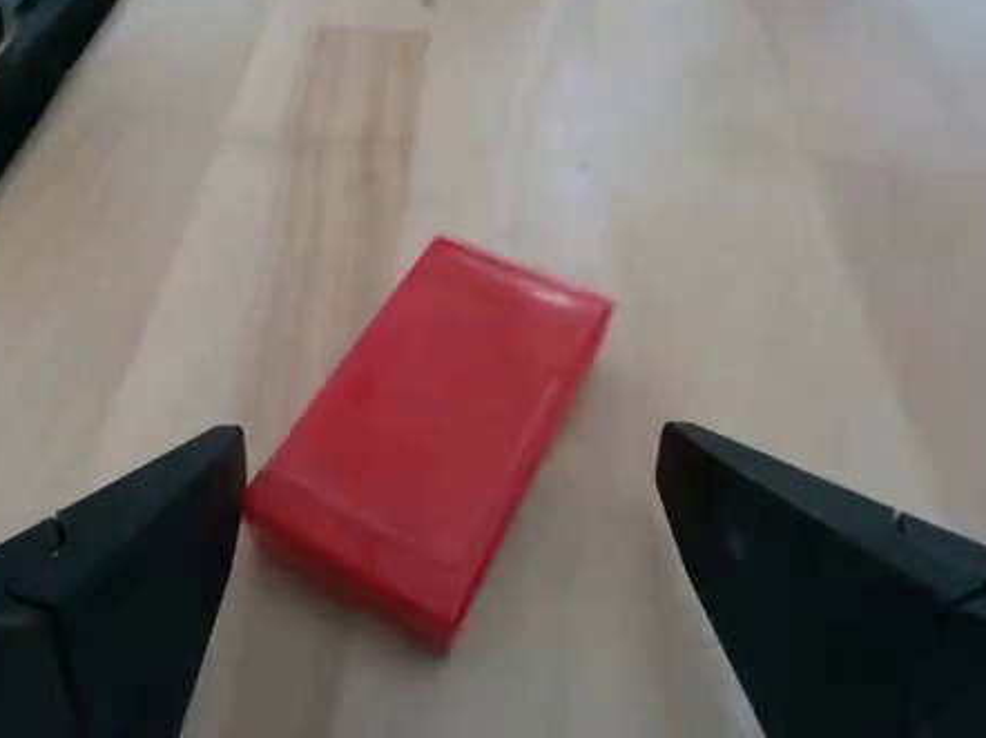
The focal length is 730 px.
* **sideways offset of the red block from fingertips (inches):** left: 0.4
